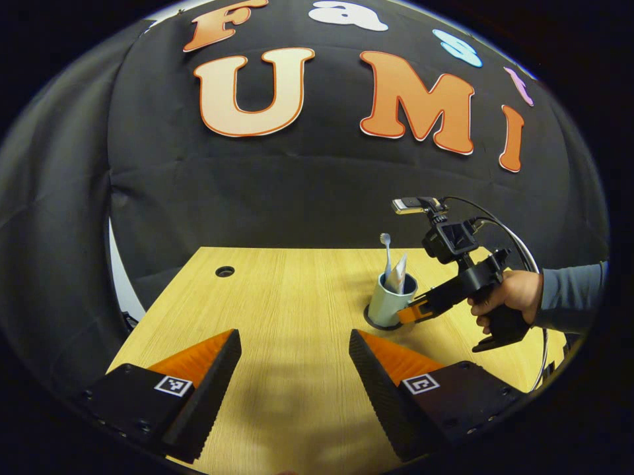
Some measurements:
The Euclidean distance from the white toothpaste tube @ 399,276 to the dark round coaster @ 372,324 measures 14.5 cm.
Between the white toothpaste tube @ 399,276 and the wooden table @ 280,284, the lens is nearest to the white toothpaste tube.
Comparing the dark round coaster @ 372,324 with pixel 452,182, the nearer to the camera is the dark round coaster @ 372,324.
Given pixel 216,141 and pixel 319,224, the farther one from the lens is pixel 319,224.
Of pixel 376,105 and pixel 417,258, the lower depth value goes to pixel 376,105.
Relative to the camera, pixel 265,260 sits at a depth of 62.0 cm.
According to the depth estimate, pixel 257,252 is 65.9 cm from the camera.
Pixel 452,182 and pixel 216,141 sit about 75.8 cm from each other.
